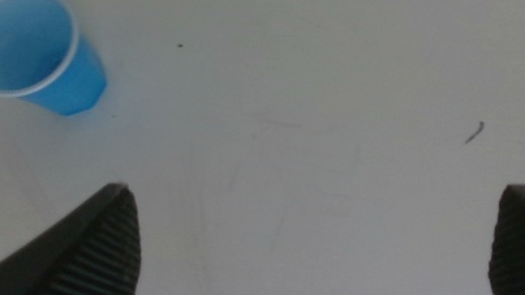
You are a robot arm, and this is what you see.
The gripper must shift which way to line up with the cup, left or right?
left
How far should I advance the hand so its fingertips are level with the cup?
275mm
